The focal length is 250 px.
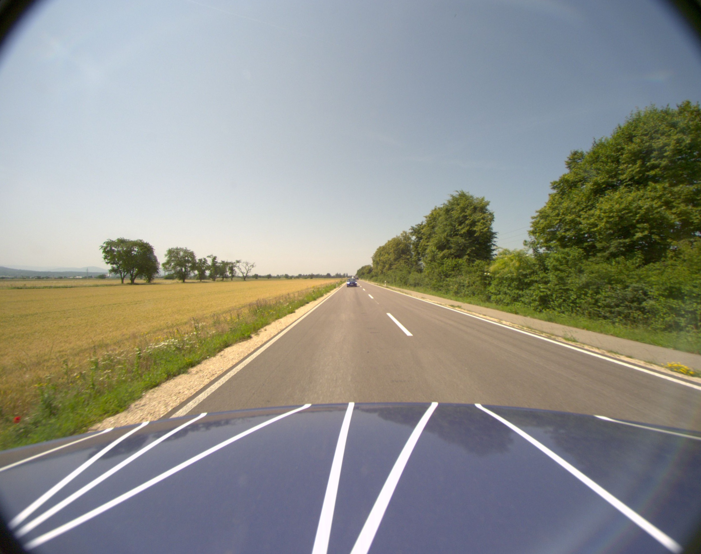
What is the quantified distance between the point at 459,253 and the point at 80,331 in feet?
104

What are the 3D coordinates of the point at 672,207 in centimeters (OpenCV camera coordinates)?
(1385, -313, 1064)

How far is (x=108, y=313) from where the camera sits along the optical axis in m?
16.3

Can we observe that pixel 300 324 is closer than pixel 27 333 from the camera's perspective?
Yes

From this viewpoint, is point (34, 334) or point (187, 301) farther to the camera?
point (187, 301)

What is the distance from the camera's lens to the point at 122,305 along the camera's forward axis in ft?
66.8

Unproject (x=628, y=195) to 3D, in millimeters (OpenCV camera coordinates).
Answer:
(13465, -4075, 11969)

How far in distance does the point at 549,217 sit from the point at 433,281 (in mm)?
17411

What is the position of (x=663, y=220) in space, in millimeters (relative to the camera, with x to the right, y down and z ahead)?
(12236, -2329, 9677)

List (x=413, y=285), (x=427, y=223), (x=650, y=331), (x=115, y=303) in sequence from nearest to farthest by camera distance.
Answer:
(x=650, y=331)
(x=115, y=303)
(x=427, y=223)
(x=413, y=285)

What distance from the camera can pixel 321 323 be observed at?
367 inches

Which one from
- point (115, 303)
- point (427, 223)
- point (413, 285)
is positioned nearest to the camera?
point (115, 303)

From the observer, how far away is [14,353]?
8.12m

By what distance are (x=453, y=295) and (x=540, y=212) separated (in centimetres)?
1067

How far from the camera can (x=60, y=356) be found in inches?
304

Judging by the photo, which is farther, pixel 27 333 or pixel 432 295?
pixel 432 295

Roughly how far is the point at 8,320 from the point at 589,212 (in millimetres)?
33001

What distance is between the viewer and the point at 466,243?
29311 millimetres

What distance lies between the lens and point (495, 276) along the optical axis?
1727cm

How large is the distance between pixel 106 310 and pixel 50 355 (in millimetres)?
12984

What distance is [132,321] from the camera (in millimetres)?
13437

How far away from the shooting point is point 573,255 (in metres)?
10.9

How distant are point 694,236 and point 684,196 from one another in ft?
6.86
